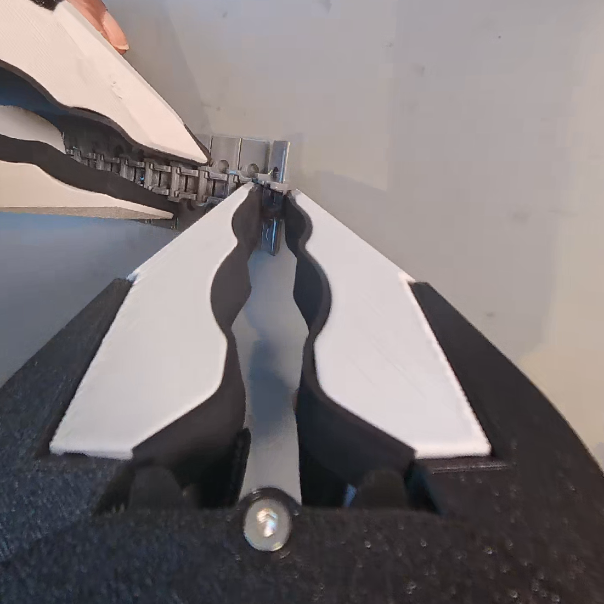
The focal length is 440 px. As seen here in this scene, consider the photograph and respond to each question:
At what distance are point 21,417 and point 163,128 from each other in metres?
0.103

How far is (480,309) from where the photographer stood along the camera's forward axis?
0.479 feet

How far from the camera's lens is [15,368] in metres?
0.218

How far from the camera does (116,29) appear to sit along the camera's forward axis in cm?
14.1

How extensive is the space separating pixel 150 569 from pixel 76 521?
13 mm

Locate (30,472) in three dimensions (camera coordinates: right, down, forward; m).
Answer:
(-0.037, 0.023, 0.062)

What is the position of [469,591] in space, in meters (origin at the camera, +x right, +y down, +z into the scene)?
(0.017, 0.029, 0.053)

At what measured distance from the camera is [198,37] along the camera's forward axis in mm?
149

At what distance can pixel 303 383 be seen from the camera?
0.079 metres

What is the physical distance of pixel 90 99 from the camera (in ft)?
0.397

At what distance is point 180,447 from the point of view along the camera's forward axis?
0.069 m

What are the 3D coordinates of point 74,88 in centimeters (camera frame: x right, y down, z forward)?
(-6.7, -6.4, 11.8)

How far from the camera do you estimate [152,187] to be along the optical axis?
16.1 centimetres

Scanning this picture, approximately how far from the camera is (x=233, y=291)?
103 mm
